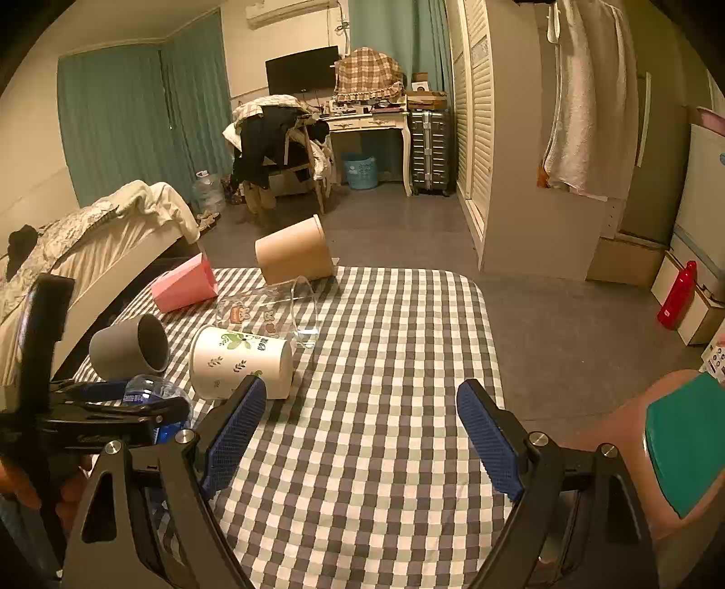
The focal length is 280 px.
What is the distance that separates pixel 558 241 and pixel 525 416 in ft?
2.654

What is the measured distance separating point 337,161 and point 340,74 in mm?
865

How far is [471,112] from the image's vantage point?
1339 millimetres

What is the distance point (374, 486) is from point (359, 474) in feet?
0.050

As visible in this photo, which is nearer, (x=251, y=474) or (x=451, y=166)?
(x=251, y=474)

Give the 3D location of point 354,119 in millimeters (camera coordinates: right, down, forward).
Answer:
(-63, -1438, 1833)

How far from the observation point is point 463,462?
0.178 m

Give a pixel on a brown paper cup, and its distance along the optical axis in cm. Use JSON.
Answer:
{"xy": [295, 252], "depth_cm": 32.7}

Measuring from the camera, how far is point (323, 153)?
1.737 metres

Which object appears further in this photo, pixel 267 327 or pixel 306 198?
pixel 306 198

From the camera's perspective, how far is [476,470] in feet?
0.559

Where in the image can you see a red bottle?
[678,295]

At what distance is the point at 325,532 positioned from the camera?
0.145 m

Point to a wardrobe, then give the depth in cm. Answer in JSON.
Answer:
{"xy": [499, 136], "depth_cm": 82.8}

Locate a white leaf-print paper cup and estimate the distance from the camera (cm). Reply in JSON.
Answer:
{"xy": [240, 360], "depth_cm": 20.7}

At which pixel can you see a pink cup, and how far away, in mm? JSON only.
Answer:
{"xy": [184, 283], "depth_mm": 336}

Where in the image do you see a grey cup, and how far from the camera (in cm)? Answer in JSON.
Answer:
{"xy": [129, 347], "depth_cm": 22.0}

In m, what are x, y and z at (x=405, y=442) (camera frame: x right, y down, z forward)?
(0.034, 0.108, 0.198)

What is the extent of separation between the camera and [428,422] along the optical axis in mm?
210

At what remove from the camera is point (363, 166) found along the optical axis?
87.83 inches

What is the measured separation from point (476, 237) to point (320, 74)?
2.055 meters

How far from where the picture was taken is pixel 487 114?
1080 mm

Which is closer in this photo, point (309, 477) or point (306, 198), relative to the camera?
point (309, 477)
